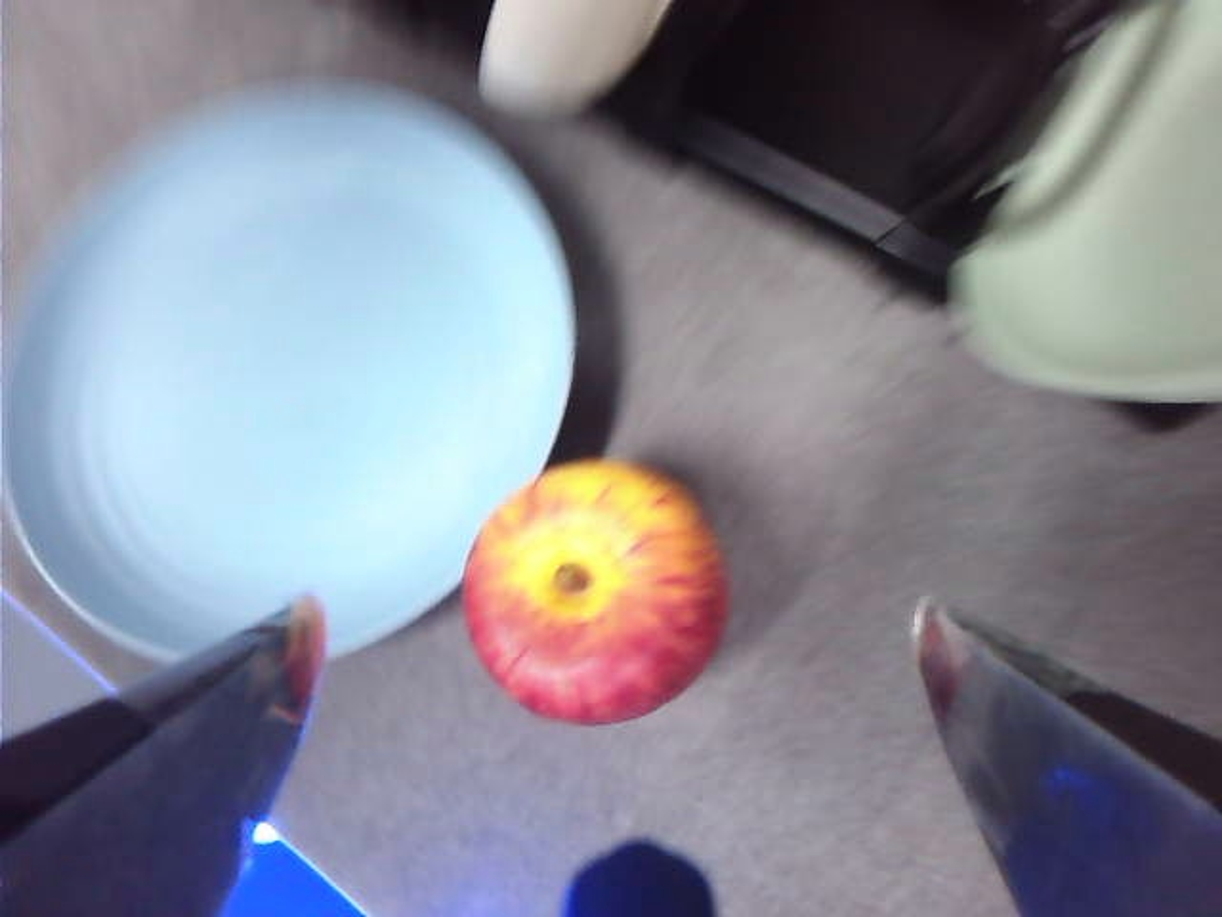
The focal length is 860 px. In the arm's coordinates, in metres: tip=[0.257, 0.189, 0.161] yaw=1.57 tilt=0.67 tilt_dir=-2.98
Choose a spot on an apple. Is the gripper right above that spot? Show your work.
Apple: pixel (596, 572)
Where the gripper would land: (672, 684)
Offset right in the image ≈ -0.018 m
Offset up in the image ≈ 0.027 m
Image right, in the arm's axes = (cos(yaw), sin(yaw)) = (cos(1.57), sin(1.57)) = (0.001, 1.000)
Image up, in the arm's axes = (-sin(yaw), cos(yaw)) = (-1.000, 0.001)
Move = offset right * image right + offset up * image up = -0.018 * (0.001, 1.000) + 0.027 * (-1.000, 0.001) = (-0.027, -0.018) m
New position = tip + move = (0.257, 0.189) + (-0.027, -0.018) = (0.230, 0.171) m
Distance to move = sqrt((-0.027)^2 + (-0.018)^2) = 0.032 m
Lined up (within 0.02 m)? 0.032 >= 0.02, so no
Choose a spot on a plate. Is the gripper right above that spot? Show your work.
Plate: pixel (291, 367)
Where the gripper would land: (672, 684)
Offset right in the image ≈ -0.139 m
Offset up in the image ≈ 0.109 m
Image right, in the arm's axes = (cos(yaw), sin(yaw)) = (cos(1.57), sin(1.57)) = (0.001, 1.000)
Image up, in the arm's axes = (-sin(yaw), cos(yaw)) = (-1.000, 0.001)
Move = offset right * image right + offset up * image up = -0.139 * (0.001, 1.000) + 0.109 * (-1.000, 0.001) = (-0.109, -0.139) m
New position = tip + move = (0.257, 0.189) + (-0.109, -0.139) = (0.148, 0.050) m
Distance to move = sqrt((-0.109)^2 + (-0.139)^2) = 0.177 m
Lined up (within 0.02 m)? 0.177 >= 0.02, so no
